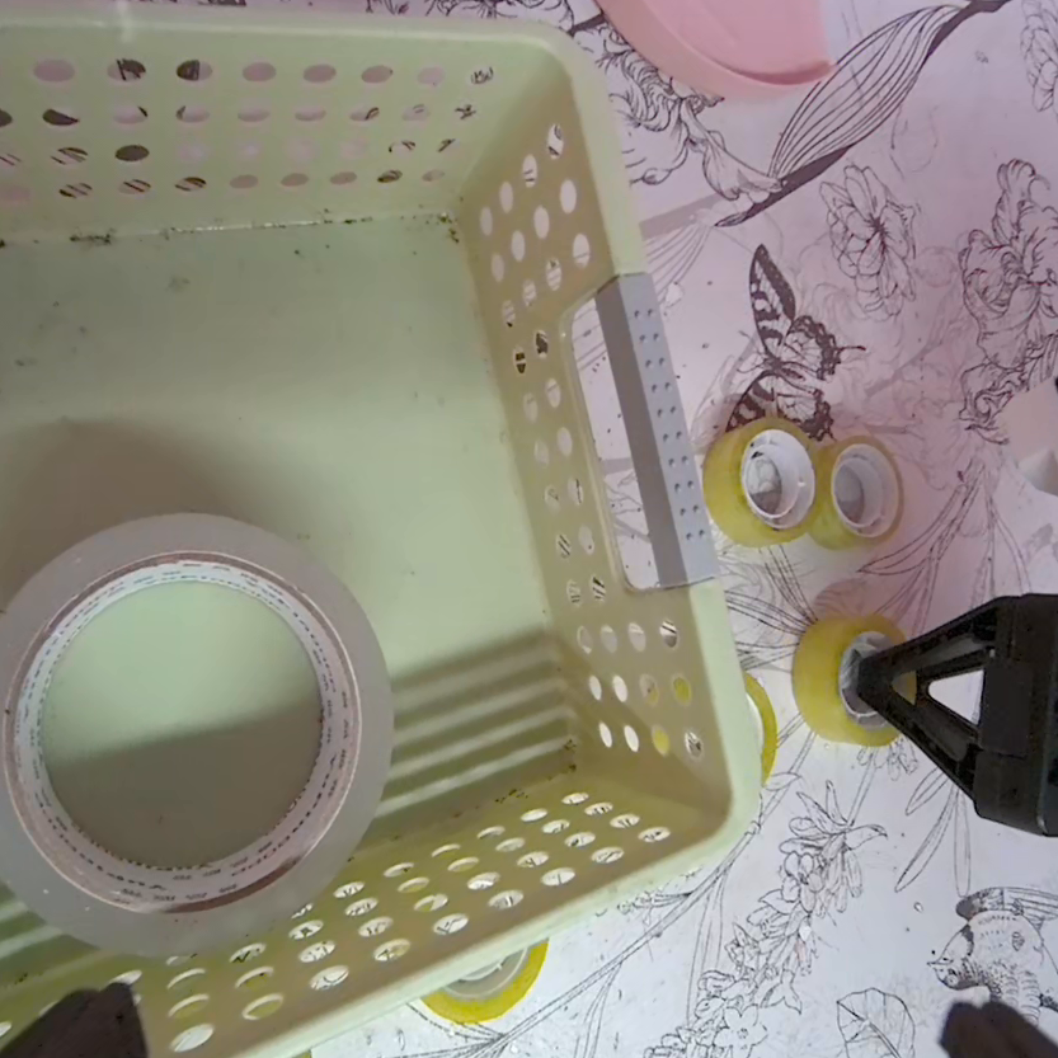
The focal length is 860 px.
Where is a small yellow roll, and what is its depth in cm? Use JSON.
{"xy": [755, 471], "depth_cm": 34.6}
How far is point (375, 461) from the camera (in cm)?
27.9
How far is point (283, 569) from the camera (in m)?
0.221
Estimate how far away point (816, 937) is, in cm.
33.4
